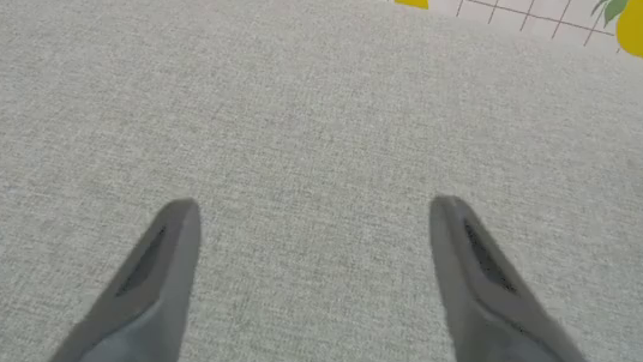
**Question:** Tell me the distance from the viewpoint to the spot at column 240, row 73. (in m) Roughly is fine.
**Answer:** 0.27 m

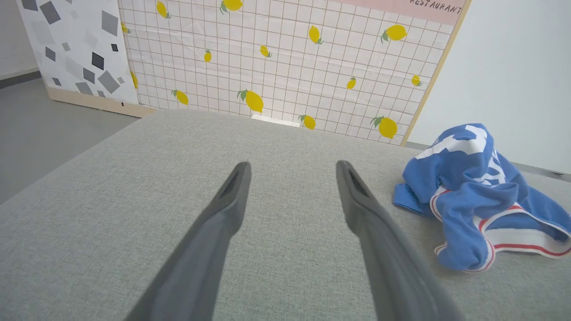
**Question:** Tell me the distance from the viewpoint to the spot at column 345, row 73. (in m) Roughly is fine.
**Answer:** 0.82 m

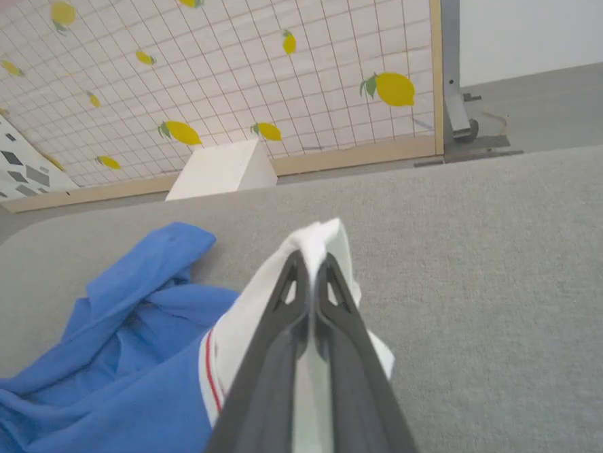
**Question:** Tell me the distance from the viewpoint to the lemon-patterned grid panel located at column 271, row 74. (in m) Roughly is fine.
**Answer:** 0.76 m

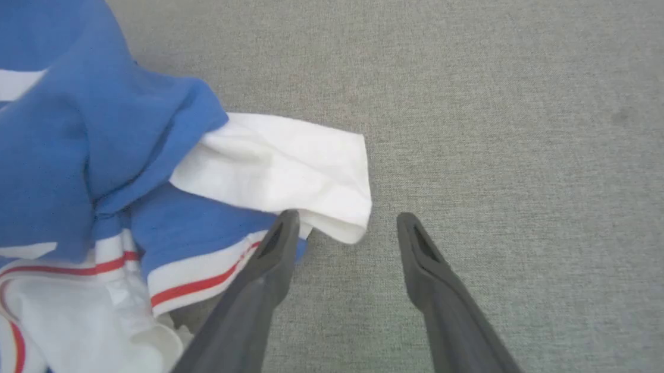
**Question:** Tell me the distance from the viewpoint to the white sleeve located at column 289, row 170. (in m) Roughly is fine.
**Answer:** 0.12 m

